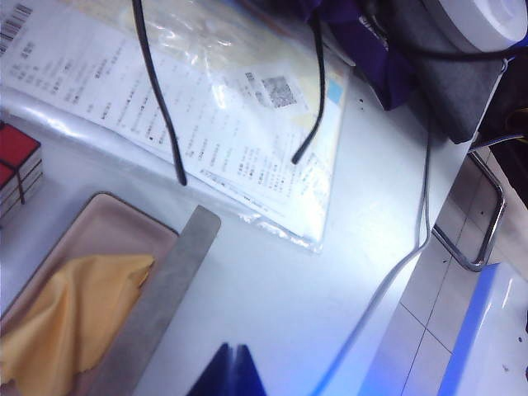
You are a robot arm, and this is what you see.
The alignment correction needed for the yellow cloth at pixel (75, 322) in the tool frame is 11 cm to the left and 9 cm down.
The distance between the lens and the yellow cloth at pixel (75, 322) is 22 cm.
